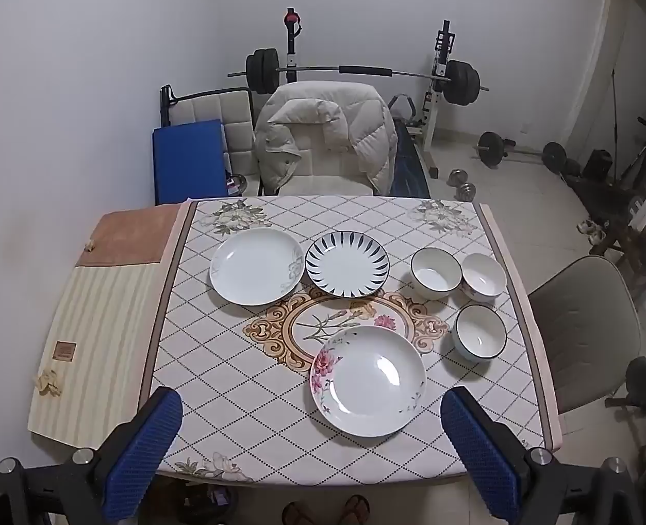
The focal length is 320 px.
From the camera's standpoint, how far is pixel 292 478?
42.7 cm

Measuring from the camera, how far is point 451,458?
1.444ft

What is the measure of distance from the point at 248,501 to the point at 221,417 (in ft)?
2.417

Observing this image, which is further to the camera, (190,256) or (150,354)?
(190,256)

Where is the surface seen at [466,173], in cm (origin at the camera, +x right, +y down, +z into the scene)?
(101.3, -64.9, 201.3)

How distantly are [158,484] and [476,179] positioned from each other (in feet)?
8.637

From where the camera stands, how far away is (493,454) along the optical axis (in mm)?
72

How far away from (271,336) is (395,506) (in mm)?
949

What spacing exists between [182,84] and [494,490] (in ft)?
5.686

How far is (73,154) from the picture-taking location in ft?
2.129

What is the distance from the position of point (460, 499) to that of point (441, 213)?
1.126 m

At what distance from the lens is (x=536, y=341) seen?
57.5 centimetres

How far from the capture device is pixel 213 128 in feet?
3.907

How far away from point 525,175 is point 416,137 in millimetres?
1024

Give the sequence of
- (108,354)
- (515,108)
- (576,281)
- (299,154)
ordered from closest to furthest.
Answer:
(108,354) → (576,281) → (299,154) → (515,108)

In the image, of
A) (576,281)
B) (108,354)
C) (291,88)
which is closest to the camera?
(108,354)

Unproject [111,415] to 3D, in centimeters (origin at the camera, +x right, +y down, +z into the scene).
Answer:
(-42.6, 29.7, 46.9)

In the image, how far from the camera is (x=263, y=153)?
1.297 meters

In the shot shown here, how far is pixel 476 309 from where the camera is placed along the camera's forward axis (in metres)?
0.595

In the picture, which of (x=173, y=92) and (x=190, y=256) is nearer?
(x=190, y=256)

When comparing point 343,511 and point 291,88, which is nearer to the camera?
point 343,511

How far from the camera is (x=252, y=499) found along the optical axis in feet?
2.976

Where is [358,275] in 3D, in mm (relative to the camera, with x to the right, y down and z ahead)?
(76, 27, 683)
